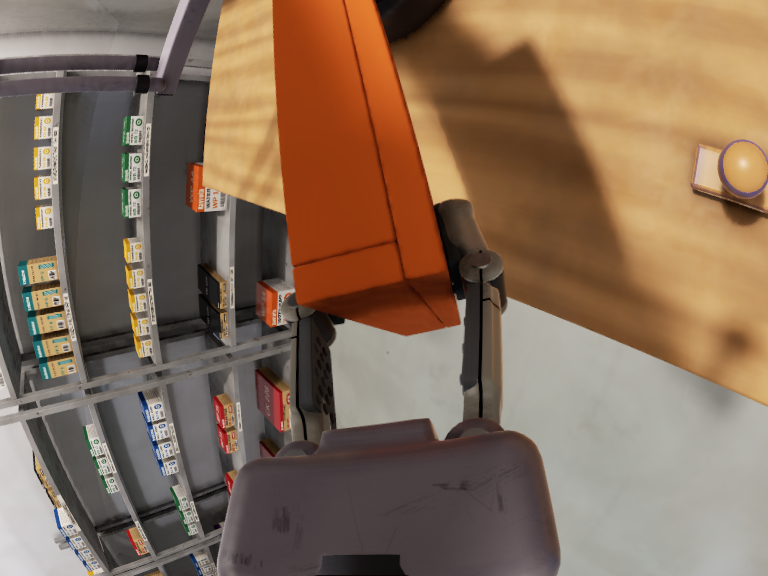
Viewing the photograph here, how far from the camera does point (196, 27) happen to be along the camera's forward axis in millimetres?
323

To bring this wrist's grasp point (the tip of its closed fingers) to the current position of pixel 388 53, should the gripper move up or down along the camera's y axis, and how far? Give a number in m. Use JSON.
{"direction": "up", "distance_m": 0.053}

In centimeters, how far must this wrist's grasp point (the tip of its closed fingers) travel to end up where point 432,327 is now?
8.4

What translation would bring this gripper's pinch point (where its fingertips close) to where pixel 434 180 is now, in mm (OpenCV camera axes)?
(45, -91, 231)

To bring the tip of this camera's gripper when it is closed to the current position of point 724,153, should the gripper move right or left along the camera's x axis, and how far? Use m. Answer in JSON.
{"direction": "right", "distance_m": 0.170}

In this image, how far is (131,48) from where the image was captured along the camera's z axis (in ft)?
4.228

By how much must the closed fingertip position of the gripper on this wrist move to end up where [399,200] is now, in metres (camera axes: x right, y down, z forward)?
(0.000, -0.009, -0.045)

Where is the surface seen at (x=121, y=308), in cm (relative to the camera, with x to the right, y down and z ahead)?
(-133.5, 10.4, 168.5)

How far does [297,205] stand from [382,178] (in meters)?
0.021

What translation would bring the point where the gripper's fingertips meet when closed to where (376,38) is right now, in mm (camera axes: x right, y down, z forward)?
(-5, -59, -35)

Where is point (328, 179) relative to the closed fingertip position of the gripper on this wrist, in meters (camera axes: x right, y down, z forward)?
(-0.016, -0.015, -0.040)

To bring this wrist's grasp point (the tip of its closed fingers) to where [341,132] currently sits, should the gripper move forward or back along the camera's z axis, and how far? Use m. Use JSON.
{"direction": "back", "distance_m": 0.038}

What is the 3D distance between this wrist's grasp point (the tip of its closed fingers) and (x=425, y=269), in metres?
0.049

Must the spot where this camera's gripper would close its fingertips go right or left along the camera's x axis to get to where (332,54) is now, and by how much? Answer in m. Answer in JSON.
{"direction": "left", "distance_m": 0.018}

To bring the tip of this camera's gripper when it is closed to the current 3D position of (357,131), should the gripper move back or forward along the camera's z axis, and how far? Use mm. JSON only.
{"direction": "back", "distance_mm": 39}

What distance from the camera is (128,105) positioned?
4.572ft

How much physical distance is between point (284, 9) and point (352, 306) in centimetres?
10.1

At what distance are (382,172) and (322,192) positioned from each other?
0.015 metres

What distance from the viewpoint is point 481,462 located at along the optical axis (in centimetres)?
5.2

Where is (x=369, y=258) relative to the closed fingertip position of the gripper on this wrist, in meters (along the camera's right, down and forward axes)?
(-0.006, 0.004, -0.045)
